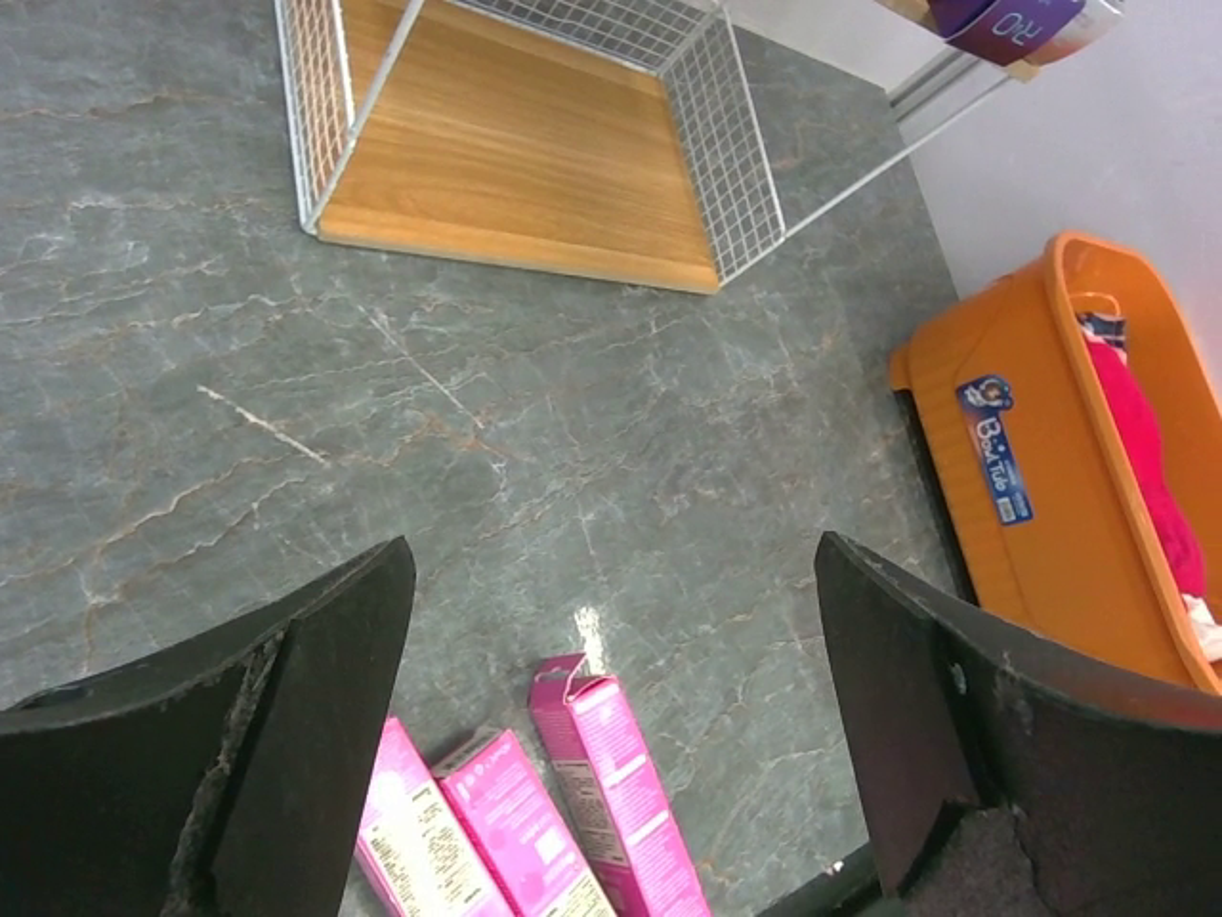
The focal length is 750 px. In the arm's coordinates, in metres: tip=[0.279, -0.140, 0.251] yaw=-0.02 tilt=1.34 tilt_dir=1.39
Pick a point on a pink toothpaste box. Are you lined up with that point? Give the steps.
Pink toothpaste box: at (634, 845)
Going straight down, the gripper lands at: (313, 683)
Offset right in the picture ≈ 0.150 m
Offset up in the picture ≈ -0.069 m
Picture right, in the arm's axes = (cos(yaw), sin(yaw)) = (cos(-0.02), sin(-0.02)) = (1.000, -0.020)
Picture up, in the arm's axes = (-sin(yaw), cos(yaw)) = (0.020, 1.000)
Move = offset right · picture right + offset up · picture up = 0.150 · (1.000, -0.020) + (-0.069) · (0.020, 1.000) = (0.149, -0.072) m
Target = tip + move = (0.279, -0.140) + (0.149, -0.072) = (0.428, -0.212) m
Length of the move = √(0.149² + (-0.072)²) = 0.165 m
Lined up (within 0.02 m)? 0.165 ≥ 0.02, so no
